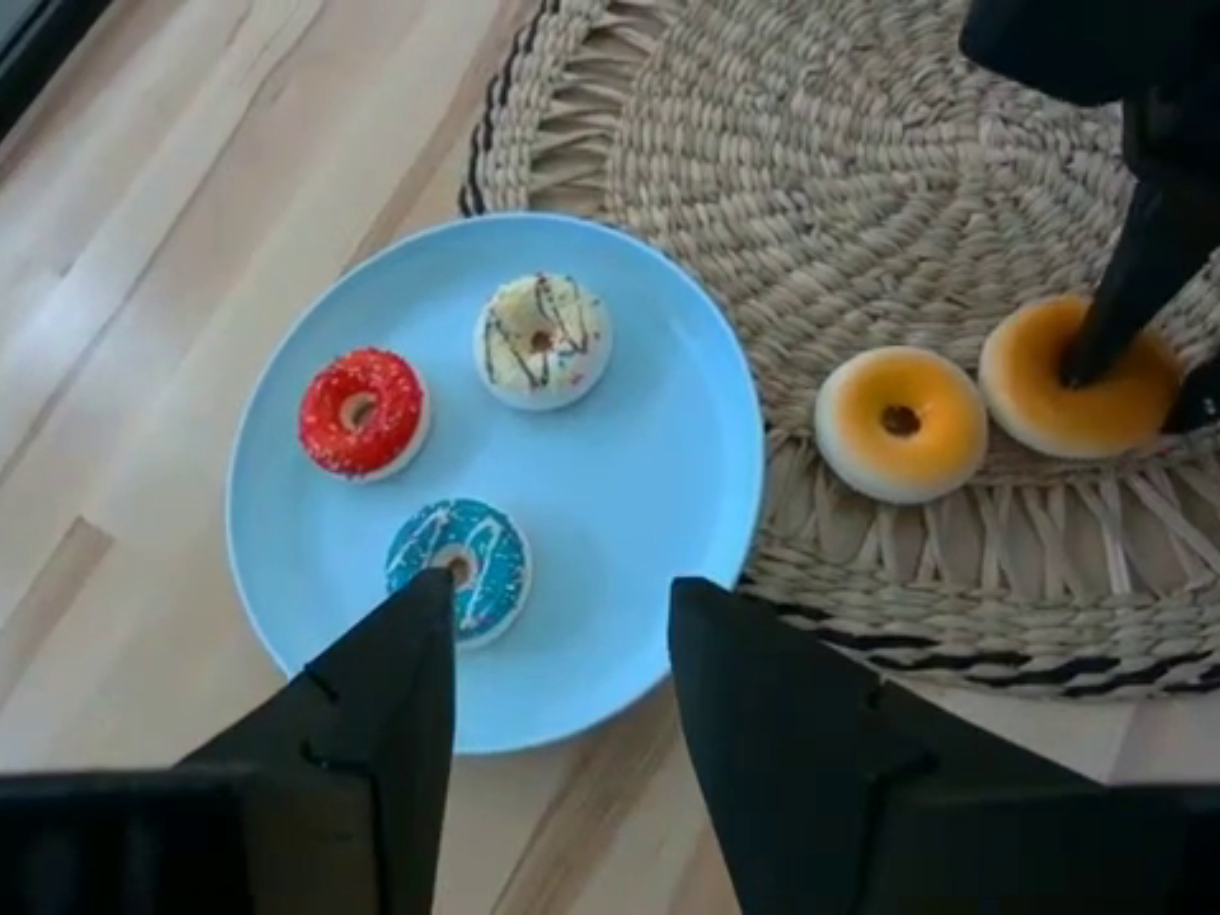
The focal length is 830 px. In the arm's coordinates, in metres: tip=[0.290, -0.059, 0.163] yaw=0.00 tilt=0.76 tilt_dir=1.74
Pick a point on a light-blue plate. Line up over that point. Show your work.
Light-blue plate: at (613, 565)
Going straight down, the gripper lands at: (612, 721)
Error right in the picture ~ 0.003 m
Error up in the picture ~ 0.051 m
Picture right, in the arm's axes = (cos(yaw), sin(yaw)) = (cos(0.00), sin(0.00)) = (1.000, 0.000)
Picture up, in the arm's axes = (-sin(yaw), cos(yaw)) = (0.000, 1.000)
Move = error right * picture right + error up * picture up = 0.003 * (1.000, 0.000) + 0.051 * (0.000, 1.000) = (0.003, 0.051) m
New position = tip + move = (0.290, -0.059) + (0.003, 0.051) = (0.293, -0.008) m
Length of the move = sqrt(0.003**2 + 0.051**2) = 0.051 m
Lined up to begin with (within 0.02 m)? 0.051 >= 0.02, so no
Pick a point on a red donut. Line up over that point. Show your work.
Red donut: at (362, 415)
Going straight down, the gripper lands at: (612, 721)
Error right in the picture ~ -0.087 m
Error up in the picture ~ 0.111 m
Picture right, in the arm's axes = (cos(yaw), sin(yaw)) = (cos(0.00), sin(0.00)) = (1.000, 0.000)
Picture up, in the arm's axes = (-sin(yaw), cos(yaw)) = (0.000, 1.000)
Move = error right * picture right + error up * picture up = -0.087 * (1.000, 0.000) + 0.111 * (0.000, 1.000) = (-0.087, 0.111) m
New position = tip + move = (0.290, -0.059) + (-0.087, 0.111) = (0.203, 0.052) m
Length of the move = sqrt((-0.087)**2 + 0.111**2) = 0.141 m
Lined up to begin with (within 0.02 m)? 0.141 >= 0.02, so no
